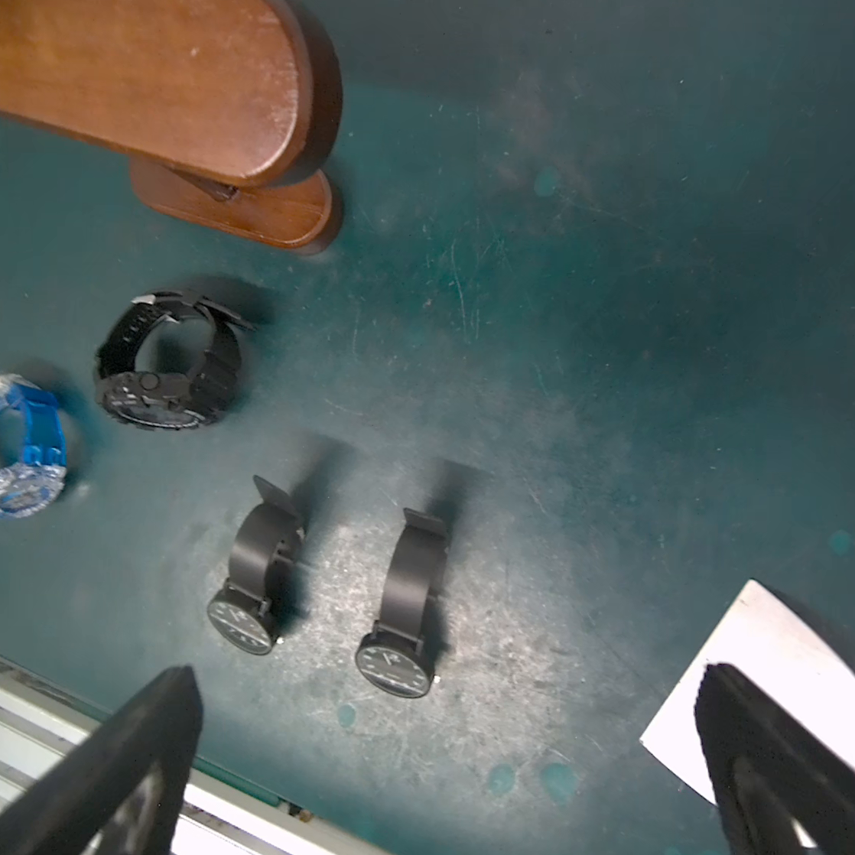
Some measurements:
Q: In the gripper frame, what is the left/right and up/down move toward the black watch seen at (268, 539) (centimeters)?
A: Left: 8.7 cm, then down: 8.2 cm
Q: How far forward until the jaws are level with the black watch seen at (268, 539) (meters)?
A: 0.138 m
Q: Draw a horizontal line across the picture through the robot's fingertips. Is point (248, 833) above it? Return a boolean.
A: False
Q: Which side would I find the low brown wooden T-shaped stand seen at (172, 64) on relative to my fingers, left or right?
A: Left
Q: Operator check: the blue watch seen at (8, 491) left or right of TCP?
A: Left
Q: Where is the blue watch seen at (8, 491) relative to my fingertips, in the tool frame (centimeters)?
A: Left: 24.2 cm, then down: 7.9 cm, then forward: 17.0 cm
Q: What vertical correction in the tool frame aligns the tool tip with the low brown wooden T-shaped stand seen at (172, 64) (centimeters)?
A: Up: 10.3 cm
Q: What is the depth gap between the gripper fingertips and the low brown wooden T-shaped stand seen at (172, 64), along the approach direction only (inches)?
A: 4.0 in
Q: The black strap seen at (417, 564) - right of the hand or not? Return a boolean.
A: False
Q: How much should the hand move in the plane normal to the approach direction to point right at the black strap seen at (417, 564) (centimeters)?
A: Left: 1.3 cm, then down: 8.4 cm
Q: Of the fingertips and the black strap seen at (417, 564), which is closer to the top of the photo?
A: The black strap seen at (417, 564)
